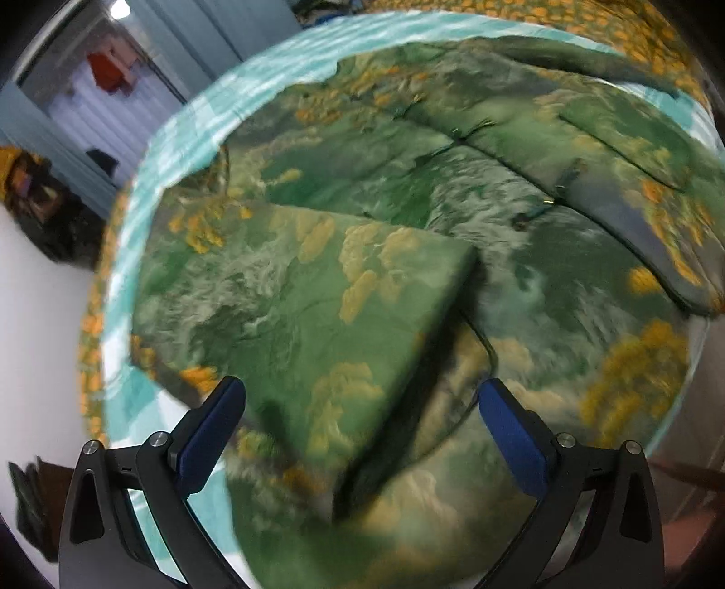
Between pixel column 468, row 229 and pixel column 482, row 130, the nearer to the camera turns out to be pixel column 468, row 229.
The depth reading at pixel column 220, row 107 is 66.6 cm.
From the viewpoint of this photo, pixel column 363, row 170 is 21.6 cm away.
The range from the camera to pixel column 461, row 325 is 12.2 cm.
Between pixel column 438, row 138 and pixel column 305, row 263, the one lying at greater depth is pixel column 438, row 138.
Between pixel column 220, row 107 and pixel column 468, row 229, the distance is 93.5 cm.
